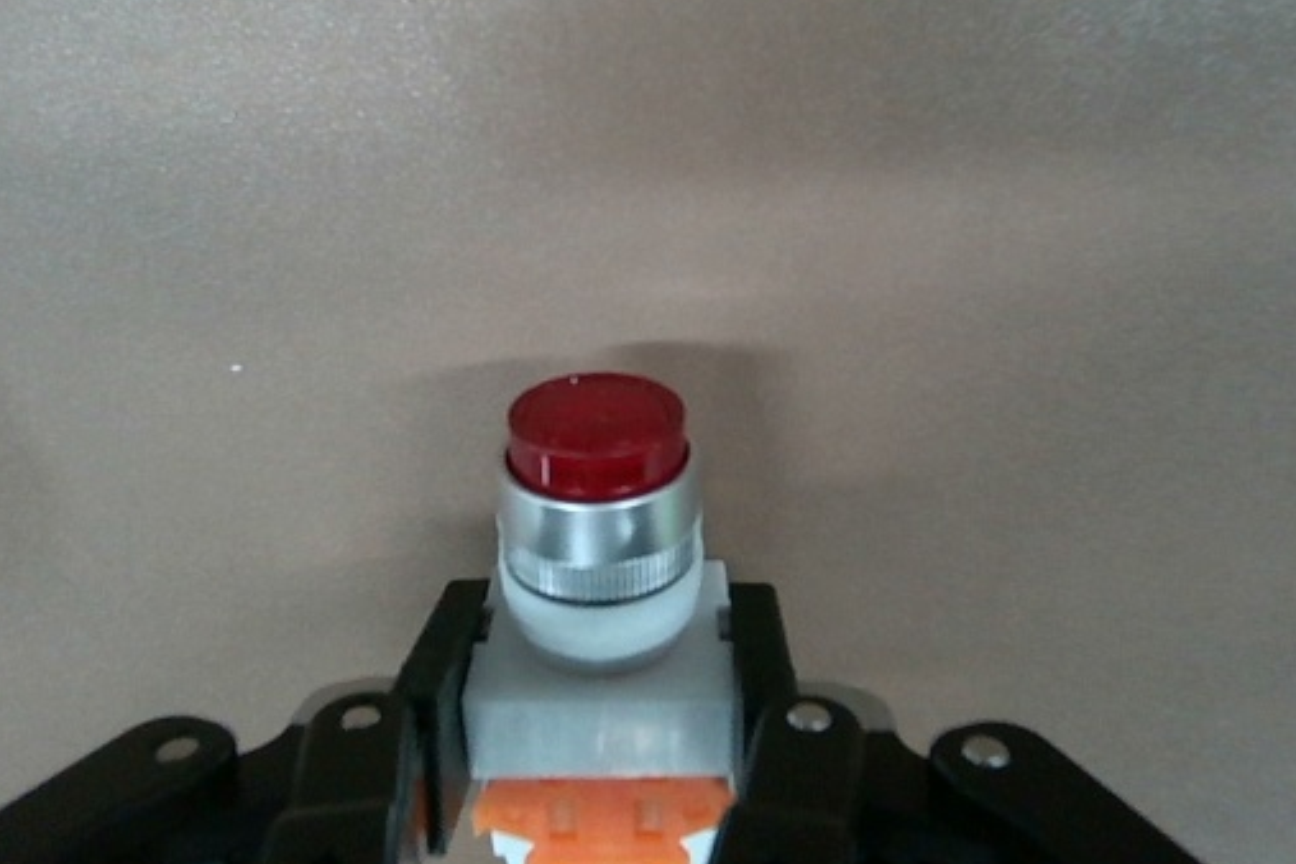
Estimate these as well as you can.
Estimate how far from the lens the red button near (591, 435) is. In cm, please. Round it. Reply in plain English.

Along the camera's viewing axis, the red button near (591, 435) is 13 cm out.

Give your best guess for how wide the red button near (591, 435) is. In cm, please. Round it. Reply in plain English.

The real width of the red button near (591, 435) is roughly 2 cm.

